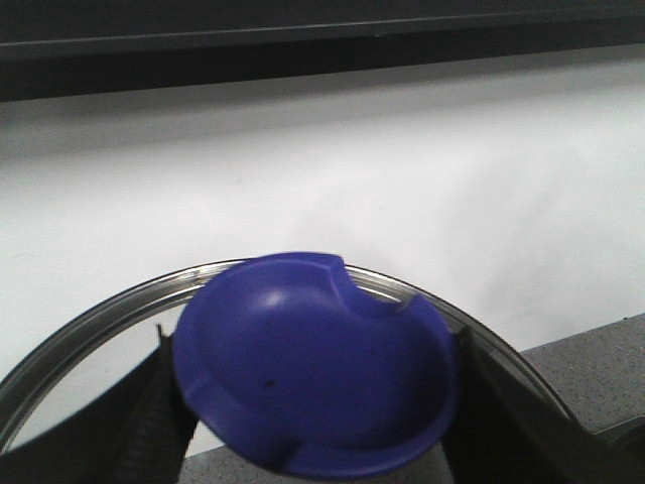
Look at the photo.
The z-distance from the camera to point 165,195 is 30 centimeters.
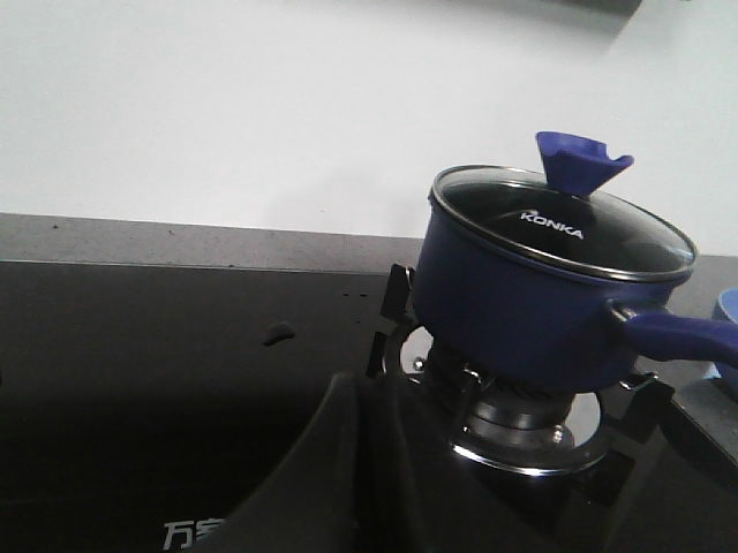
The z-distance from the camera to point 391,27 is 55 centimeters.
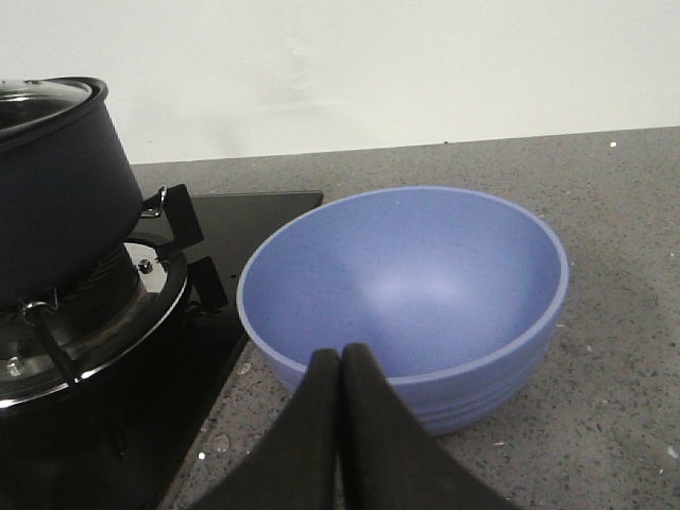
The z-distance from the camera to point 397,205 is 30 centimeters.
